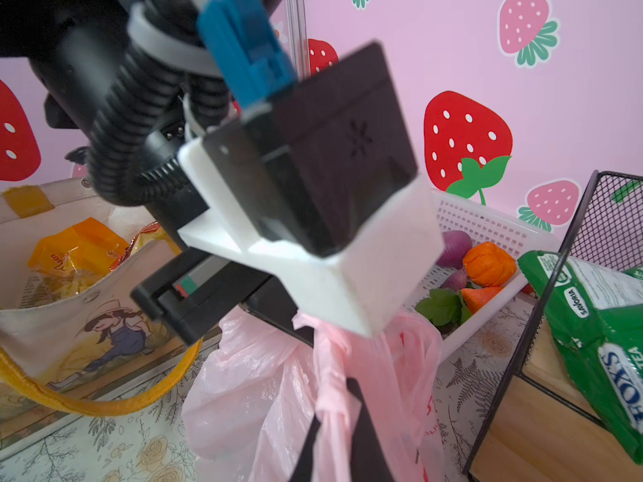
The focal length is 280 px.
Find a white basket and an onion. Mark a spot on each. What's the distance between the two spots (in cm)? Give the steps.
White basket: at (487, 224), depth ≈ 49.4 cm
Onion: at (457, 238), depth ≈ 48.6 cm
Difference across the image ≈ 6.2 cm
Depth difference = 49.4 - 48.6 = 0.8 cm
Distance = √(difference across the image² + depth difference²) = √(6.2² + 0.8²) = 6.3 cm
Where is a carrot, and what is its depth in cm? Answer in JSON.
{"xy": [476, 297], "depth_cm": 37.4}
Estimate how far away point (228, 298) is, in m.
0.110
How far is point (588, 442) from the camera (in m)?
0.281
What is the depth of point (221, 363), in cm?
18.9
